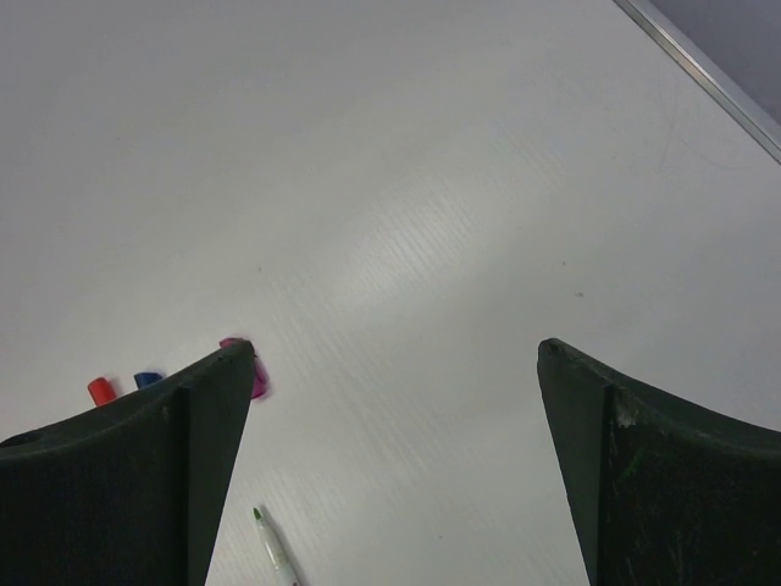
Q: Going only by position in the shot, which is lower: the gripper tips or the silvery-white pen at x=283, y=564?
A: The silvery-white pen at x=283, y=564
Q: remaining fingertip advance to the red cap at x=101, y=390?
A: 6.7 cm
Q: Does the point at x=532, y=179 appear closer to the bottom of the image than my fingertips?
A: No
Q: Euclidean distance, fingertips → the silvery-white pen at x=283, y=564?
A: 19.2 cm
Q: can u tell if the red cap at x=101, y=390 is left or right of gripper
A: Left
